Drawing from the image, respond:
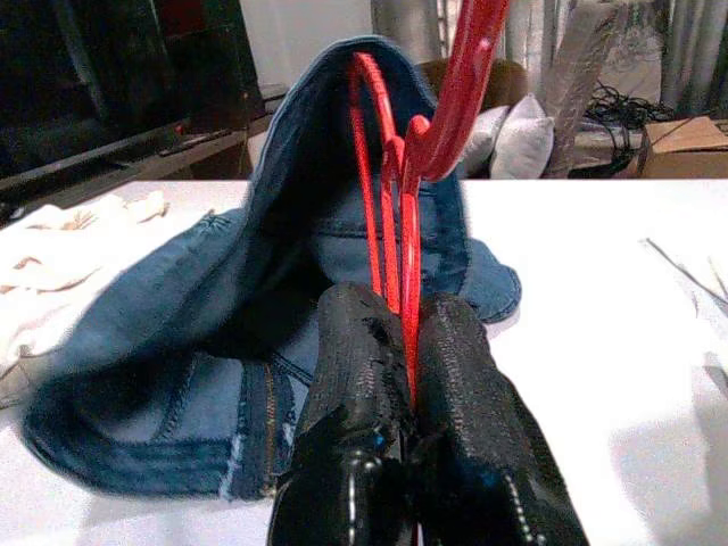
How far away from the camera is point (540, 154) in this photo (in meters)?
1.196

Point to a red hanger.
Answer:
(464, 68)

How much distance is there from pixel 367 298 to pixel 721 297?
0.363 meters

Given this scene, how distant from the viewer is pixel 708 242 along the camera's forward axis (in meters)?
0.398

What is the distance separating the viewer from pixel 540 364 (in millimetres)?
312

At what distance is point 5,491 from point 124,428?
8.6cm

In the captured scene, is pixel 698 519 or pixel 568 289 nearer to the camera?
pixel 698 519

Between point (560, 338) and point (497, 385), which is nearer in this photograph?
point (497, 385)

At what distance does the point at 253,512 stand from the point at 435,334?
215mm

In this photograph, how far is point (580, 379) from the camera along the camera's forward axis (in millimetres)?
294

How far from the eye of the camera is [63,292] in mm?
430

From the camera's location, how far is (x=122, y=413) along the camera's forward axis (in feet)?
0.891

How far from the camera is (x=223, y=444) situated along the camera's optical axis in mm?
262

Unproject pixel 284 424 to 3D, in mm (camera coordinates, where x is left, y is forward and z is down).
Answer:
(47, 267, 91)

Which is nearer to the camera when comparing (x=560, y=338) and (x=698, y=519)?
(x=698, y=519)

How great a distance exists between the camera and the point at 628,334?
1.060 ft

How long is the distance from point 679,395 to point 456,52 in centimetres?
29.0

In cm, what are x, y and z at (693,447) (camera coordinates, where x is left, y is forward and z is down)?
(-17.3, 24.0, 9.4)
